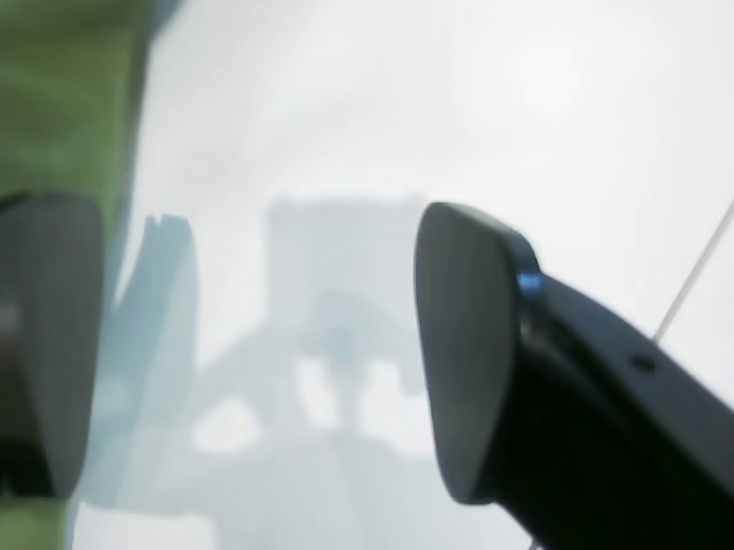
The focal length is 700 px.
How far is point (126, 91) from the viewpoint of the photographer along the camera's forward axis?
17.0cm

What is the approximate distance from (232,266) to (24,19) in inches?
3.19

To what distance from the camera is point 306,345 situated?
183 mm

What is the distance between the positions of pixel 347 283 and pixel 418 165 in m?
0.03

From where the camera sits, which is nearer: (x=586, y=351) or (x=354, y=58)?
(x=586, y=351)

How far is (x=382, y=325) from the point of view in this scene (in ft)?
0.59

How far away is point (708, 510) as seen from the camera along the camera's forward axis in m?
0.06

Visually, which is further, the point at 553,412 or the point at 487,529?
the point at 487,529

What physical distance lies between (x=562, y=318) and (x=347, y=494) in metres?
0.12

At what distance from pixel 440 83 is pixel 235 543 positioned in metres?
0.14

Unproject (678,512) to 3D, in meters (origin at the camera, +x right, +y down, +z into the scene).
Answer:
(0.027, 0.021, 0.067)

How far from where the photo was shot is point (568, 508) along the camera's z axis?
0.269 ft

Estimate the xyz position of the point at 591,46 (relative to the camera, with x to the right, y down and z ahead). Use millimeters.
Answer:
(47, -49, 163)

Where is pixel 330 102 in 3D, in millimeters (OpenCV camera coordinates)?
(-10, -41, 169)

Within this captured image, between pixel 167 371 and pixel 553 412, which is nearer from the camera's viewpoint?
pixel 553 412

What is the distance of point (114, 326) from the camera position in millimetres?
186

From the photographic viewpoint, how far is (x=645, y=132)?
166mm

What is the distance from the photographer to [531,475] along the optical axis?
8.9cm

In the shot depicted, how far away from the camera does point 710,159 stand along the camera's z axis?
0.545ft

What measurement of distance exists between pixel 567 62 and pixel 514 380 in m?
0.10

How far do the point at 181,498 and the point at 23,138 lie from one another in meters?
0.11
